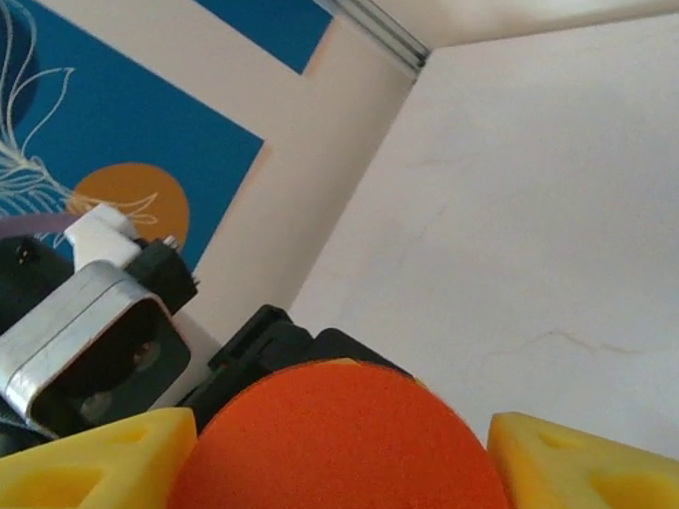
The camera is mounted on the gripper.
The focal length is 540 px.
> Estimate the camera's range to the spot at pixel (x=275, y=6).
732 mm
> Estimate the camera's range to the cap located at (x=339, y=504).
71 mm
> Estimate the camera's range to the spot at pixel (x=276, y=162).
788 mm
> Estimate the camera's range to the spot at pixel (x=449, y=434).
75 mm
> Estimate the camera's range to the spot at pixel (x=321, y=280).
736 mm
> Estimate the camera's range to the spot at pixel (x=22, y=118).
640 mm
